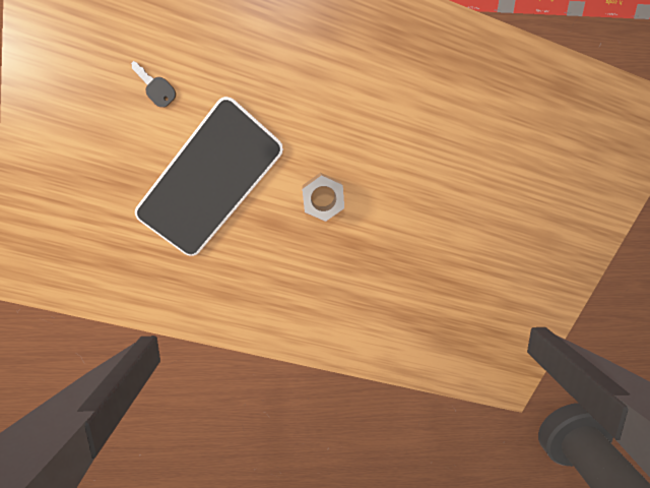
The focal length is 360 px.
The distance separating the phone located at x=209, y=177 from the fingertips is 11.0 inches.
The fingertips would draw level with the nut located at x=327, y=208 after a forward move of 10.0 inches.
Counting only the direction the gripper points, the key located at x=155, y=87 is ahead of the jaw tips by 10.1 inches.
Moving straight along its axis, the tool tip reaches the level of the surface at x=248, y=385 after 11.0 inches.
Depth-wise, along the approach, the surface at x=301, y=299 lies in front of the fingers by 10.8 inches.
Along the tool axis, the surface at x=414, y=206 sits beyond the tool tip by 10.7 inches.
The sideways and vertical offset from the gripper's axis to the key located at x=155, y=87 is 5.7 inches to the left and 4.0 inches up.
